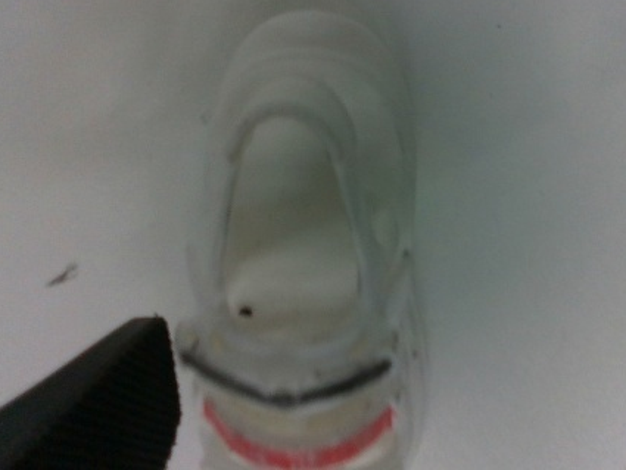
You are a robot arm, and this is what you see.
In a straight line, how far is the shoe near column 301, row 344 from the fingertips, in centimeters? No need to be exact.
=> Distance is 3cm.
